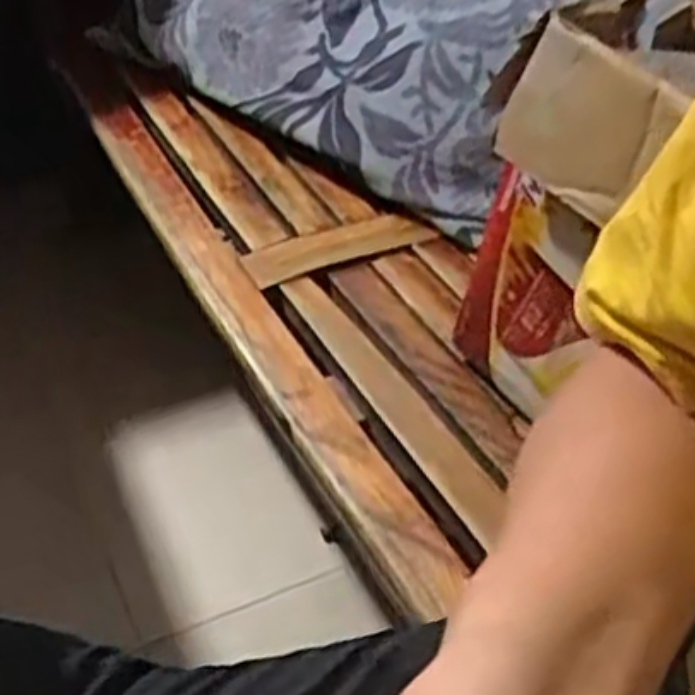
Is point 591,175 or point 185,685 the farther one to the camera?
point 591,175

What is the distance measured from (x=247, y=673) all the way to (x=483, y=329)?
385mm

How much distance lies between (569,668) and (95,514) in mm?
976

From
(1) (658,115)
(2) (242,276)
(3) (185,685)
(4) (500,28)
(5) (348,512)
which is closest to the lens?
(3) (185,685)

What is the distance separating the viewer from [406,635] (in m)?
0.48

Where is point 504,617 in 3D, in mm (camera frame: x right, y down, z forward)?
(39, 68, 270)

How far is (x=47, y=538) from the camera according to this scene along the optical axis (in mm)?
1149

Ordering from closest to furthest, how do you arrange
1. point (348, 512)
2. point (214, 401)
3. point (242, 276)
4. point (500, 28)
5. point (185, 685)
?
1. point (185, 685)
2. point (348, 512)
3. point (242, 276)
4. point (500, 28)
5. point (214, 401)

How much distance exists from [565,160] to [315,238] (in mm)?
329

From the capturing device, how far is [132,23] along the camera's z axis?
1.16m

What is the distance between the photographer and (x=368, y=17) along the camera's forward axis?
1.02 meters

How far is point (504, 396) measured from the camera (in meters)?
0.79

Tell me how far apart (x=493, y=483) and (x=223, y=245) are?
1.125 feet

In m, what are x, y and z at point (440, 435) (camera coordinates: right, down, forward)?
(0.067, 0.064, 0.777)

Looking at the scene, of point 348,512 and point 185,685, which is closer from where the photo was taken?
point 185,685

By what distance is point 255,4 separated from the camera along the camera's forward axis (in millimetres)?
1057

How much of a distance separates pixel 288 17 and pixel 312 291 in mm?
311

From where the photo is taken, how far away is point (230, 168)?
3.291 feet

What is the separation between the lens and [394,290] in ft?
2.95

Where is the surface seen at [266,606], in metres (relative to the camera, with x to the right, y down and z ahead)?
(-0.080, 0.252, 1.019)

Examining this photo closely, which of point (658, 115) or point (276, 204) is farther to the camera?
point (276, 204)

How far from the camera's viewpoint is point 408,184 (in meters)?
0.95

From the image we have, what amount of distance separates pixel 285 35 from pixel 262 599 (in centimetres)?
55.3
